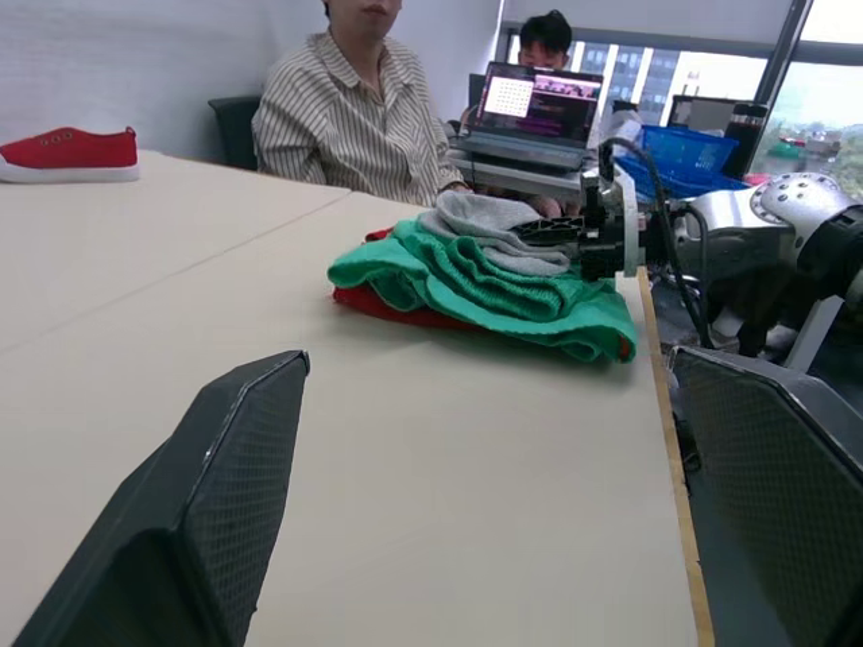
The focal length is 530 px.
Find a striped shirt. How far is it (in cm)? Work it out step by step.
Location: (325, 128)
Opposite edges: (264, 93), (441, 130)
Apparent span = sqrt((441 - 264)**2 + (130 - 93)**2) = 181 px
True span ~ 37.0 cm
Distance = focal length * true span / apparent span = 530 * 37.0 / 181 = 108.3 cm
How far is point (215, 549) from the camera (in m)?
0.061
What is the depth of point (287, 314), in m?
0.396
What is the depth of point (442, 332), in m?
0.401
